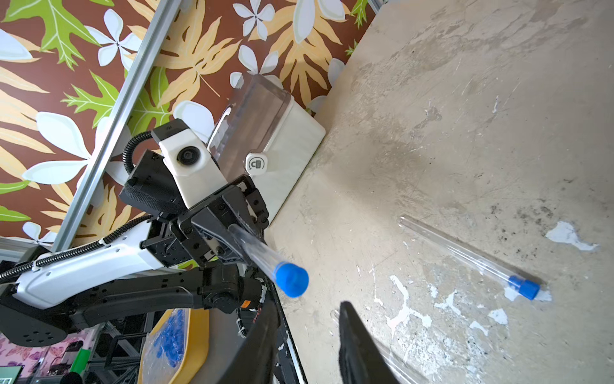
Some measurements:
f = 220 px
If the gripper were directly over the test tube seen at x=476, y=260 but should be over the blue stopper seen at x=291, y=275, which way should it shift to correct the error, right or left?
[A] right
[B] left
[B] left

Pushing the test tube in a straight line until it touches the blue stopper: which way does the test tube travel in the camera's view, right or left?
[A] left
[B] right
[A] left

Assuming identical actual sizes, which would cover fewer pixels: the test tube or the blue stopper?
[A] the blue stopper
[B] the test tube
[B] the test tube

